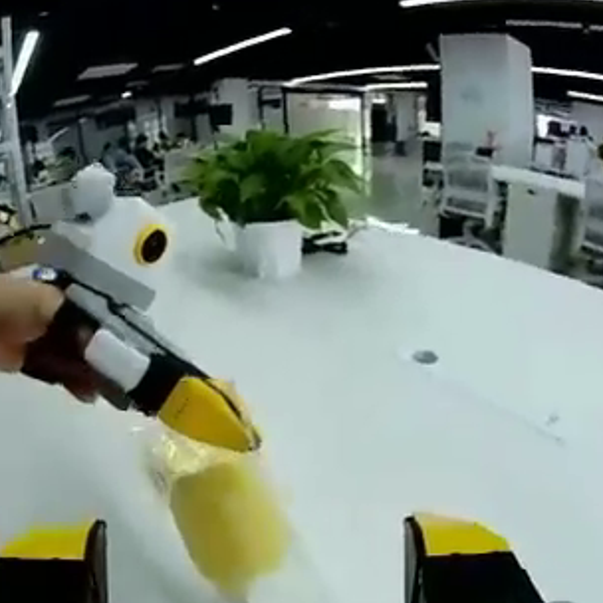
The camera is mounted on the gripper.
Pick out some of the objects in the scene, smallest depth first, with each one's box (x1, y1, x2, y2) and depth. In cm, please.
green potted plant: [184, 131, 365, 278]; 79.3 cm
gray mesh chair: [440, 143, 496, 226]; 292.4 cm
black computer monitor: [95, 105, 135, 129]; 537.6 cm
black computer monitor: [175, 101, 210, 119]; 564.5 cm

